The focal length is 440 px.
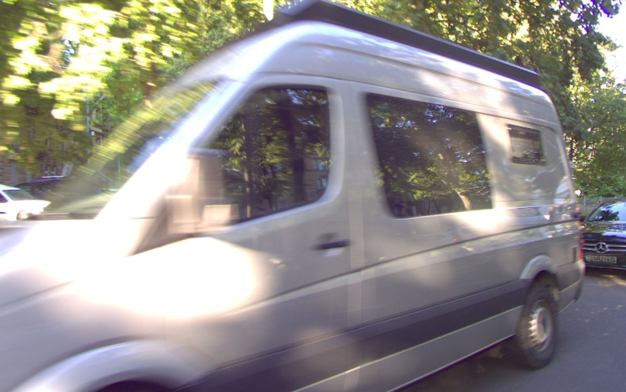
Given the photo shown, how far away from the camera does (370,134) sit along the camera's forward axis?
2.77 m

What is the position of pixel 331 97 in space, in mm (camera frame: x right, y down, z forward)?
(110, -562, 2621)

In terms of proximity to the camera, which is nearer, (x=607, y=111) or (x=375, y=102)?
(x=375, y=102)

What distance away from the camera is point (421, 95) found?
3.13 metres

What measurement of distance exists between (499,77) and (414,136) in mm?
1697

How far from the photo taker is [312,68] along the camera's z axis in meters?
2.50

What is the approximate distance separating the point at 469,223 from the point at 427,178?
52 centimetres

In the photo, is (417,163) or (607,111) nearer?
(417,163)

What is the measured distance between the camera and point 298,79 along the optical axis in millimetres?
2423

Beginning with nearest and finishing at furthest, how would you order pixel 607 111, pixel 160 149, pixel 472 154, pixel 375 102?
1. pixel 160 149
2. pixel 375 102
3. pixel 472 154
4. pixel 607 111

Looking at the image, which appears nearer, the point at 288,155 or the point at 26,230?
the point at 26,230

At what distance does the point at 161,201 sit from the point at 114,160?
1.75 meters

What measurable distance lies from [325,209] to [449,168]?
3.90 feet

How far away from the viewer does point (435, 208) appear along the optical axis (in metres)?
3.03

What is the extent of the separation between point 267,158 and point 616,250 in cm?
838

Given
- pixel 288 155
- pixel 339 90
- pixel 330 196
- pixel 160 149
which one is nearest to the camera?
pixel 160 149

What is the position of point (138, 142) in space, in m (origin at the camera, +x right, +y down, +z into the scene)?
(-1.42, -0.42, 3.56)

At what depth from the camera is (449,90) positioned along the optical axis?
11.1 feet

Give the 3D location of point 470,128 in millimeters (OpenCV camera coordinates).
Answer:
(1234, -505, 3498)

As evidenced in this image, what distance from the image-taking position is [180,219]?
12.2 feet

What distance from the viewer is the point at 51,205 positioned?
213 centimetres

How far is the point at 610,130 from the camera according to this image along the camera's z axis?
16.4 metres

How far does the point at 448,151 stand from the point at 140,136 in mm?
2322
